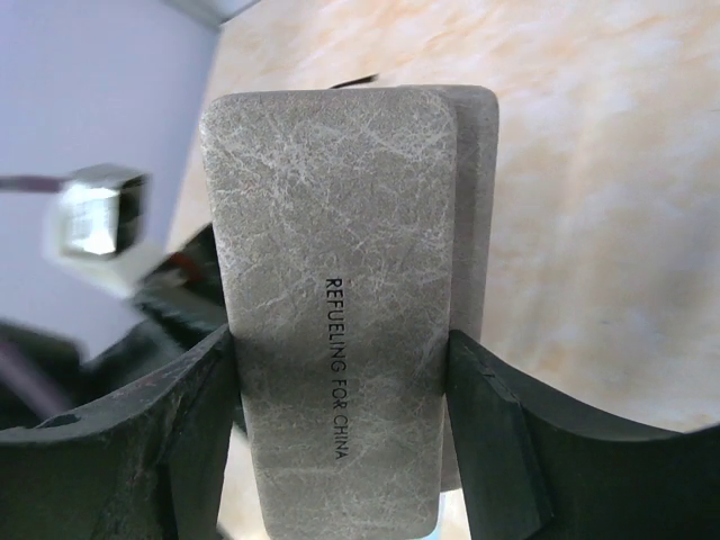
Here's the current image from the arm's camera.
**camera to the point at 597,28 longer than camera to the point at 390,114?**
yep

**what is distance of the point at 223,500 to the camera
Give it in millimeters. Tell me briefly.**
Maybe 490 millimetres.

**How far apart, point to point, are the point at 390,114 and the point at 223,500? Give it in millimeters. Tell me briefly.**
Around 508 millimetres, point to point.

**Please verify whether the lens is less than 1300 millimetres from the point at 68,42.**
yep

**Which lies at the greater depth: the point at 308,414 or the point at 246,114? Tell me briefly.**
That would be the point at 308,414.

**From the point at 407,281, how far is the point at 597,28? Give it in millimeters. Tell me briefly.**
Close to 281 millimetres.

**Tell me the distance from the viewpoint to the point at 407,281. Give it in millimeters. Tell me briefly.**
122 millimetres from the camera.

**Find the distance between the point at 246,114 and the point at 68,42. Give it in millimeters. Tell me briefly.**
roughly 770 millimetres

